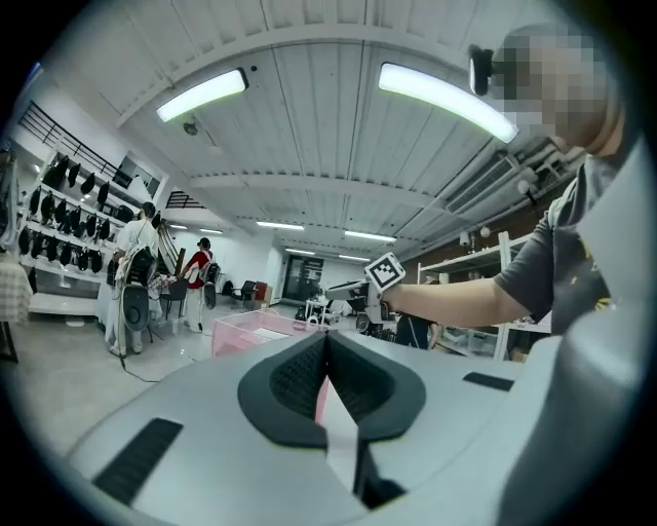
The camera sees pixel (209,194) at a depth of 123 in.
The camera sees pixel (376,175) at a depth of 82 in.
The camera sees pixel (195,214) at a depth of 168 in.
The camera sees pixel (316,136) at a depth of 62 in.
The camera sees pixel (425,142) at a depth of 52 in.
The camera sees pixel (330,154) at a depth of 73 in.
